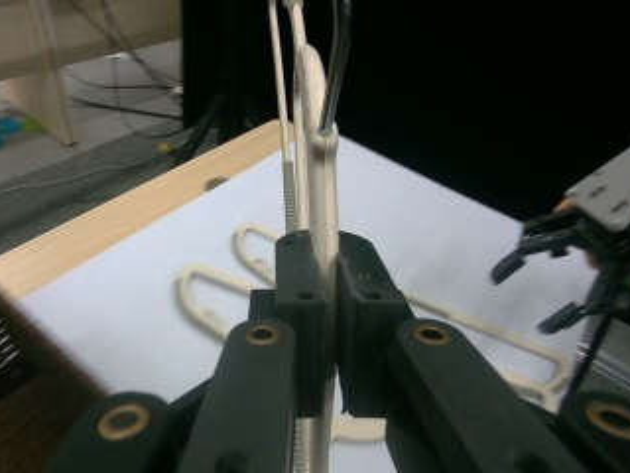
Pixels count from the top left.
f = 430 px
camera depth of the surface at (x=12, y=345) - 357 mm
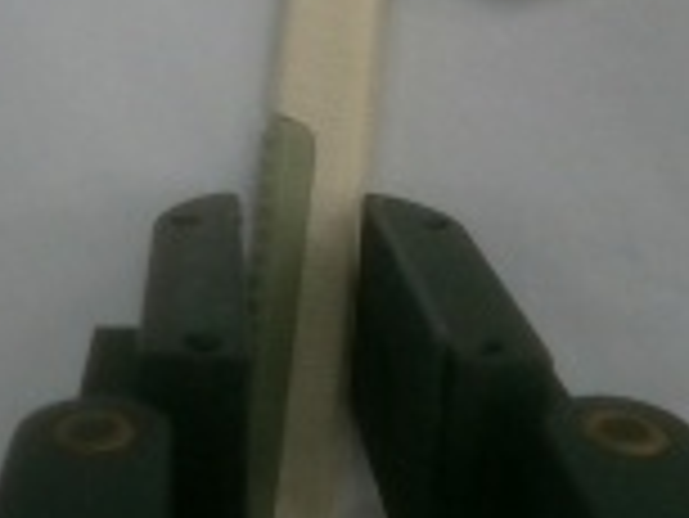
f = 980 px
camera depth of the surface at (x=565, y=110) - 114 mm
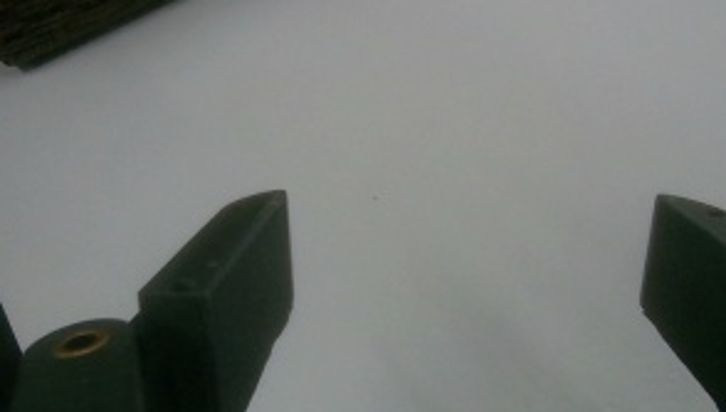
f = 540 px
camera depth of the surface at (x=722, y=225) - 80 mm
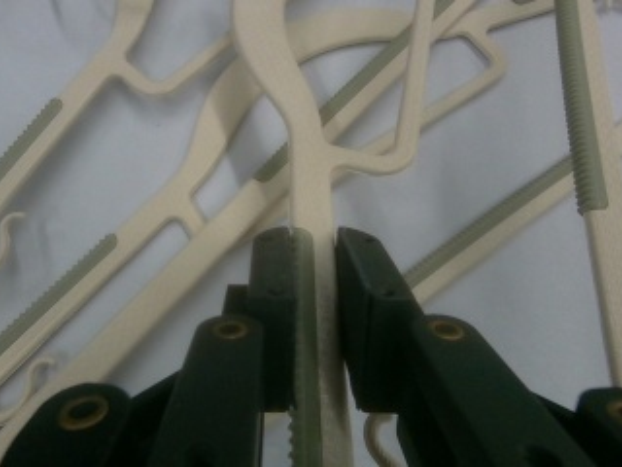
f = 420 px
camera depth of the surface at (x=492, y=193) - 176 mm
